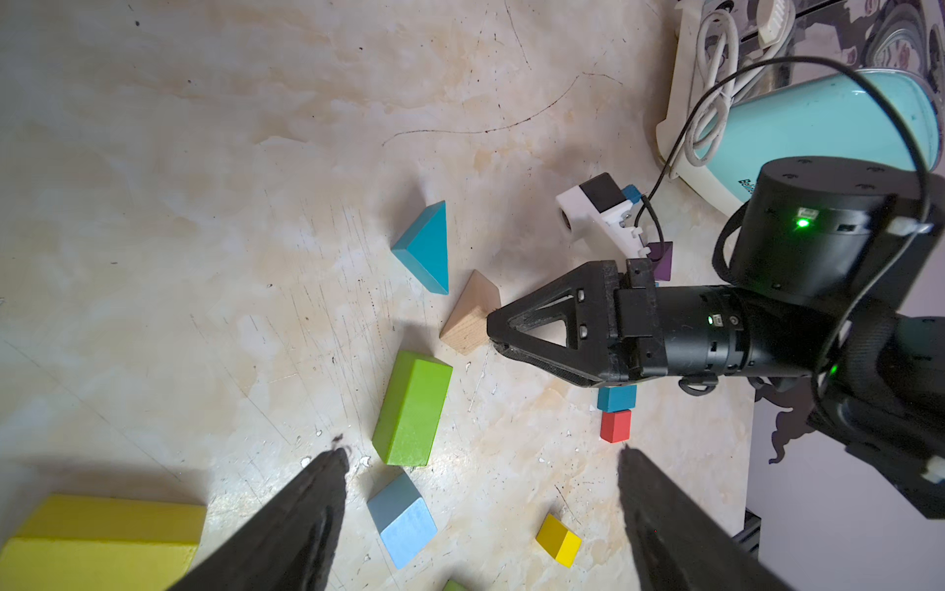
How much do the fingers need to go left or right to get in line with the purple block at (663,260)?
20.7 cm to the right
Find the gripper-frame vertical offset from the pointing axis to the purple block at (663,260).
5.5 cm down
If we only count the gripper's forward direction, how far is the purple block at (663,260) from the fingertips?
Roughly 27.2 cm
